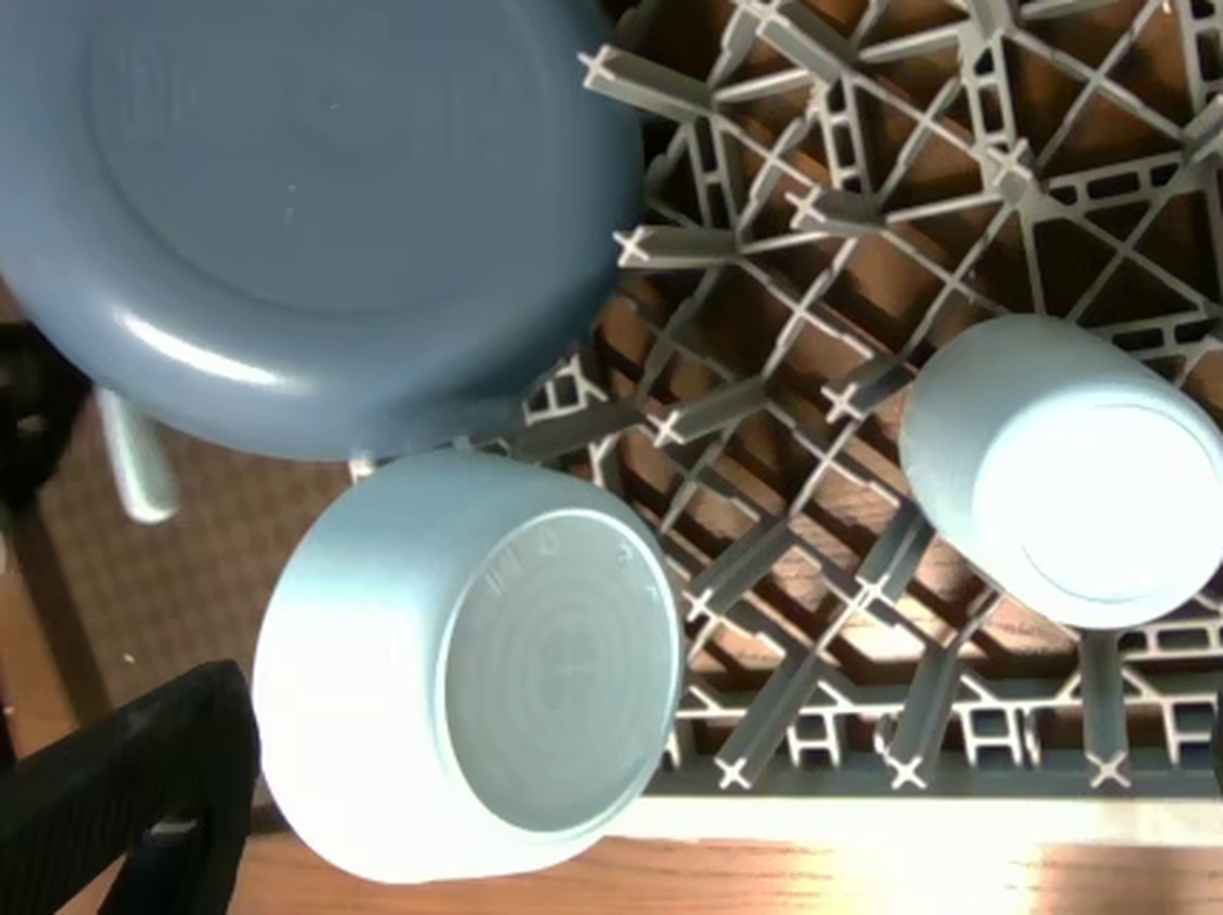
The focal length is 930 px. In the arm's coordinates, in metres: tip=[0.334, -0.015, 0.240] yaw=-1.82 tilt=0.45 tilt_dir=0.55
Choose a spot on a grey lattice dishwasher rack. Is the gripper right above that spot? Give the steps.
Grey lattice dishwasher rack: pixel (813, 206)
Where the gripper would land: (934, 475)
Error right in the picture ≈ -0.041 m
Error up in the picture ≈ 0.069 m
Picture right, in the arm's axes = (cos(yaw), sin(yaw)) = (cos(-1.82), sin(-1.82)) = (-0.247, -0.969)
Picture up, in the arm's axes = (-sin(yaw), cos(yaw)) = (0.969, -0.247)
Move = error right × picture right + error up × picture up = -0.041 × (-0.247, -0.969) + 0.069 × (0.969, -0.247) = (0.077, 0.023) m
Target = tip + move = (0.334, -0.015) + (0.077, 0.023) = (0.411, 0.008) m
Distance to move = √(0.077² + 0.023²) = 0.080 m
Lined up (within 0.02 m)? 0.080 ≥ 0.02, so no
